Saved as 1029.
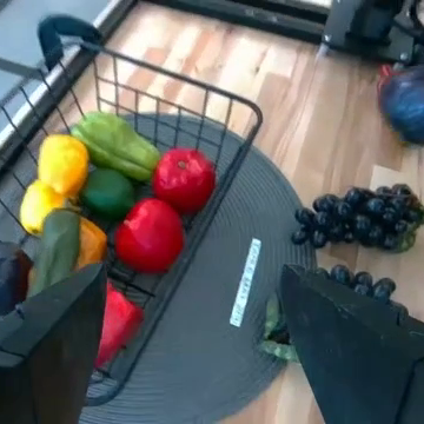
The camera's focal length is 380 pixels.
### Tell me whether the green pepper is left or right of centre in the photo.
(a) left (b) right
(a)

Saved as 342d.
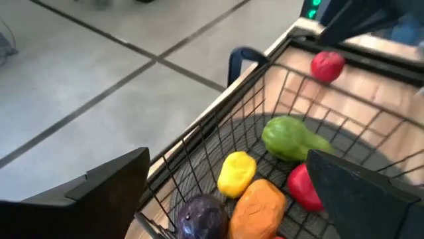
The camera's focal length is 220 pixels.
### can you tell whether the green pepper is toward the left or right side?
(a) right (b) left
(a)

